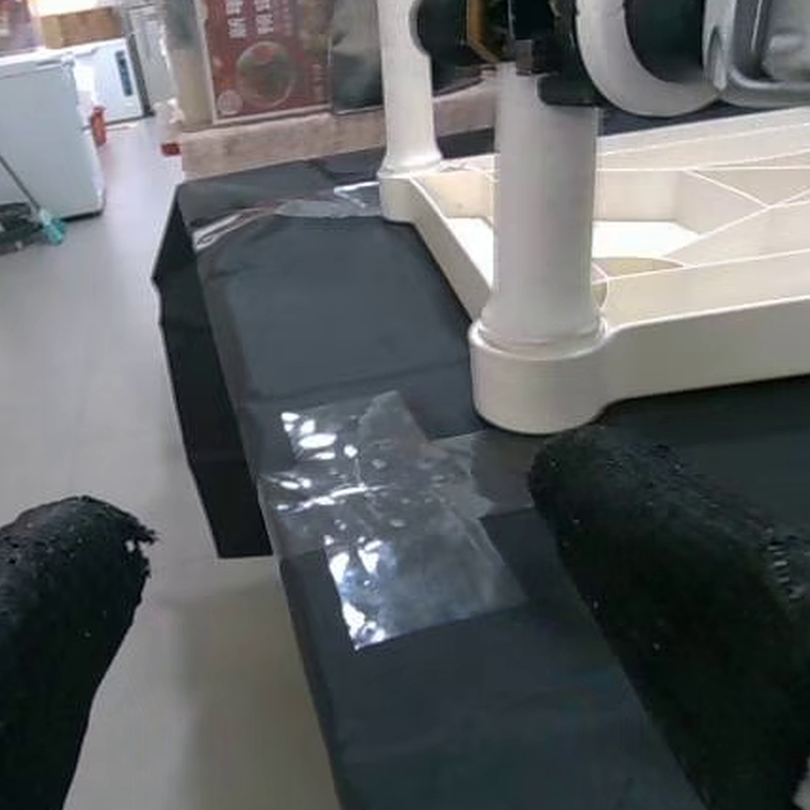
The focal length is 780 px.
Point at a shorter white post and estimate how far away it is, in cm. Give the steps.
Pixel: (410, 84)
Endpoints: (383, 105), (430, 104)
Apparent size = sqrt((430 - 383)**2 + (105 - 104)**2) = 47 px
Physical size ~ 3.3 cm
Depth = focal length * physical size / apparent size = 780 * 3.3 / 47 = 54.8 cm
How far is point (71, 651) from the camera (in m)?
0.082
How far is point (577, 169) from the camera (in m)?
0.279
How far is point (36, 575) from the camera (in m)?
0.078
